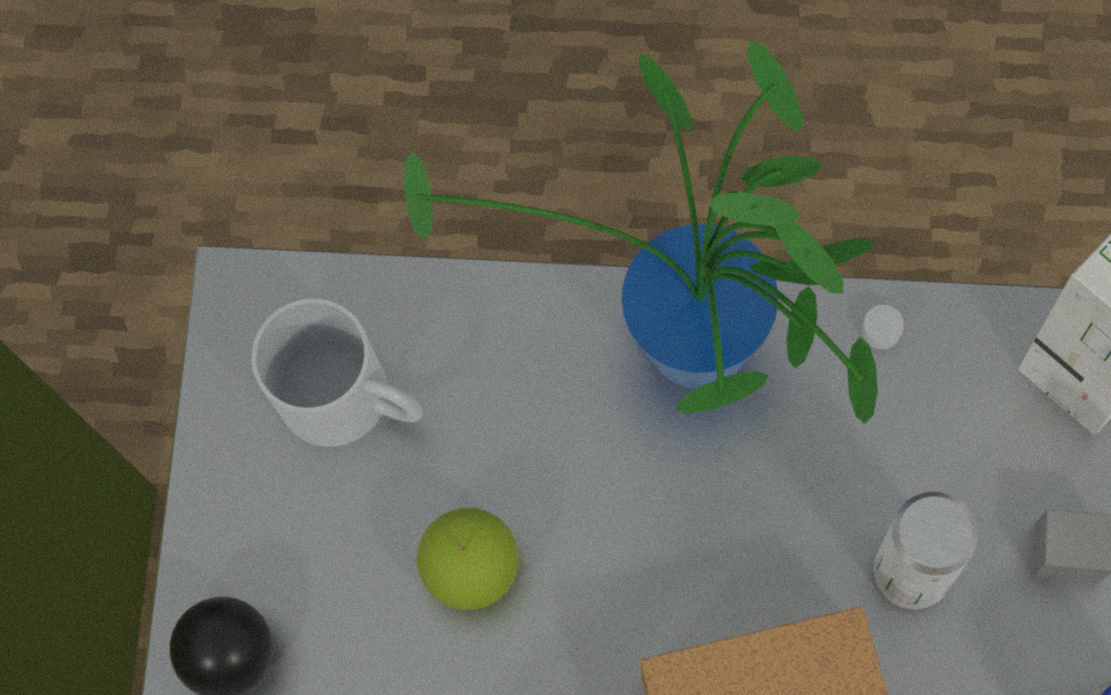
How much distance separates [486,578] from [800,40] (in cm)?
130.3

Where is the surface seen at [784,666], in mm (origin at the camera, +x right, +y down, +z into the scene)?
(146, 203, 1347)

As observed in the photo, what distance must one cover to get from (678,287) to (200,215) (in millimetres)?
1227

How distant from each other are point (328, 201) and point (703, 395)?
1.405 meters

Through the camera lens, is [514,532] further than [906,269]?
No

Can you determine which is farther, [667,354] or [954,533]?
[667,354]

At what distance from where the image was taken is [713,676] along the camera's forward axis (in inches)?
53.06

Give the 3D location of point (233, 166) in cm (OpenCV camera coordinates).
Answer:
(-38.5, -21.7, 253.6)

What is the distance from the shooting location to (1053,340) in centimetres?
138.2

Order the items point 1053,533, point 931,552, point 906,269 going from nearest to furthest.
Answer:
point 931,552, point 1053,533, point 906,269

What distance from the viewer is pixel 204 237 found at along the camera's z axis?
8.241 ft

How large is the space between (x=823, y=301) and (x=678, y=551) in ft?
0.680

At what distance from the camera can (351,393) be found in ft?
4.590

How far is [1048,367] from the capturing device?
4.680 feet

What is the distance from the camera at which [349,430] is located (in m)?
1.459

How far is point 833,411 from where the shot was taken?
1.475 m

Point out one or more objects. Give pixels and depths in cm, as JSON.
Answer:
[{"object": "ball", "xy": [220, 647], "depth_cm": 138.2}, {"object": "cap", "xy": [883, 327], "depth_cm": 147.3}]

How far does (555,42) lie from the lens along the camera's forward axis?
2.560 metres
